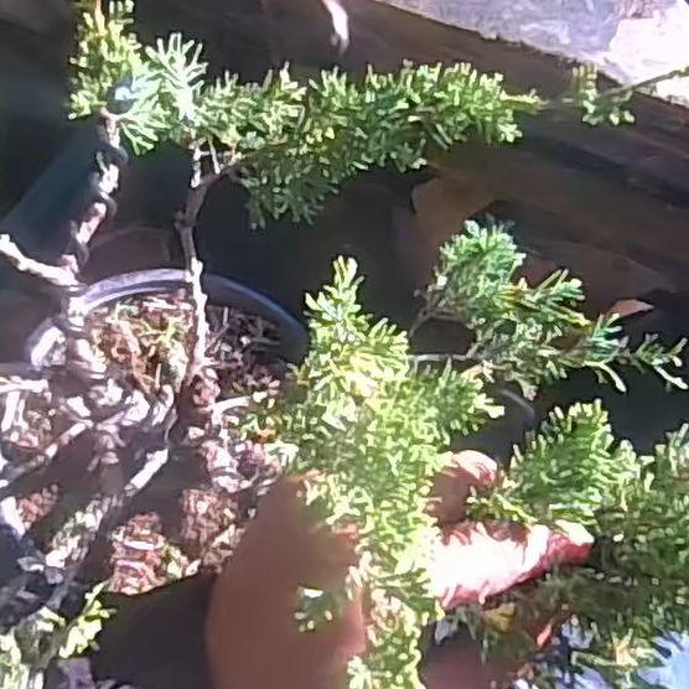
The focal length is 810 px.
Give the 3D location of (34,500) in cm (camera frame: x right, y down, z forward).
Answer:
(-12.8, 6.2, 34.5)

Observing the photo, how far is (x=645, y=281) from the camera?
423mm

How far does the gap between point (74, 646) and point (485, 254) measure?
20.2 cm

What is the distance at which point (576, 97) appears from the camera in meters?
0.234

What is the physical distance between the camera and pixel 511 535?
24.1 centimetres

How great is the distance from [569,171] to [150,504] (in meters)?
0.238

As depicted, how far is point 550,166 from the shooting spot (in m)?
0.366

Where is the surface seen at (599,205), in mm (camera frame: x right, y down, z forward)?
(118, -66, 373)

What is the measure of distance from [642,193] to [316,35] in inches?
6.57

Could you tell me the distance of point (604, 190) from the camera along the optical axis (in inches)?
14.53

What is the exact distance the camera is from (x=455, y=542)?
236 mm

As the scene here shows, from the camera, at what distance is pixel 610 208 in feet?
1.226

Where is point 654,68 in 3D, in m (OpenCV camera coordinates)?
(0.118, -0.105, 0.300)

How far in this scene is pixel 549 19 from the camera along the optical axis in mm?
300

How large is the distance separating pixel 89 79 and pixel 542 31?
0.171m

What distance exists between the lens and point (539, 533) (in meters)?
0.244
